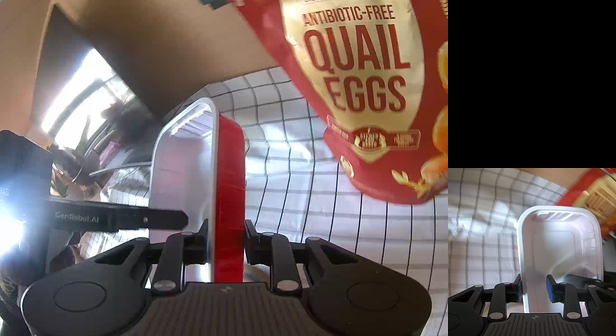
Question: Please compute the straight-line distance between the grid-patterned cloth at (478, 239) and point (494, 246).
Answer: 0.050 meters.

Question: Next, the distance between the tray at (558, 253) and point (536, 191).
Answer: 0.268 meters.

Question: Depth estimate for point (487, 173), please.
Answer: 0.266 meters.

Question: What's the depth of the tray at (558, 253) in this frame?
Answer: 0.175 meters.

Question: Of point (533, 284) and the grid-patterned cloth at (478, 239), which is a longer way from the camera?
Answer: The grid-patterned cloth at (478, 239).

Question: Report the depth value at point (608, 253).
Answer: 0.540 meters.

